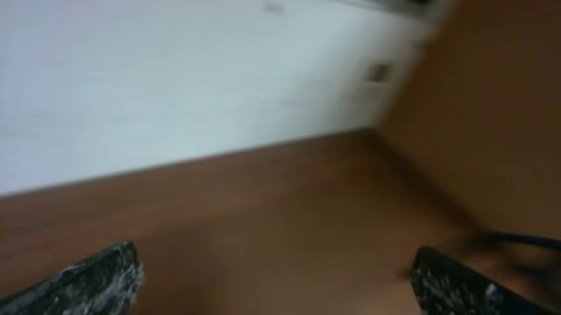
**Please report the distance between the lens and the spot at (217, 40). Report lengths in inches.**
18.3 in.

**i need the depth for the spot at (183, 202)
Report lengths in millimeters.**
538 mm.

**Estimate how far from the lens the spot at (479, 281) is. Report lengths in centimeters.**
6.9 cm.

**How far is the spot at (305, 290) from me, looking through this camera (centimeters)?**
48.6 cm.

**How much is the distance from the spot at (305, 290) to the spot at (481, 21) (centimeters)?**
80.2 cm.

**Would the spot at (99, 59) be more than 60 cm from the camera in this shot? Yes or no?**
No.

